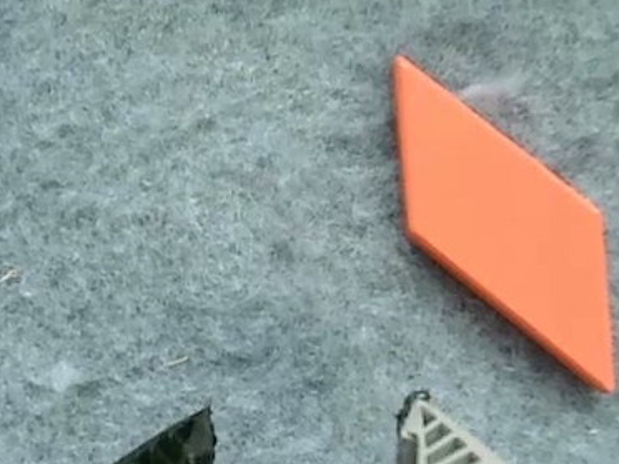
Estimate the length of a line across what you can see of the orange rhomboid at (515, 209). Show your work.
Actual size ≈ 2.6 cm
Opposite edges: (459, 279), (548, 169)
Size in the image = √((548 − 459)² + (279 − 169)²) = 141 px
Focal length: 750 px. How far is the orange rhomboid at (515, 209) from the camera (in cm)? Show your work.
Distance = focal length × actual size / size in the image = 750 × 2.6 / 141 = 13.8 cm
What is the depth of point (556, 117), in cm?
14.9
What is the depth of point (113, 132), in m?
0.16
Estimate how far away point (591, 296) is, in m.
0.14
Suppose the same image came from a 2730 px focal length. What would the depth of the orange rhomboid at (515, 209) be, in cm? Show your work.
Distance = focal length × actual size / size in the image = 2730 × 2.6 / 141 = 50.3 cm
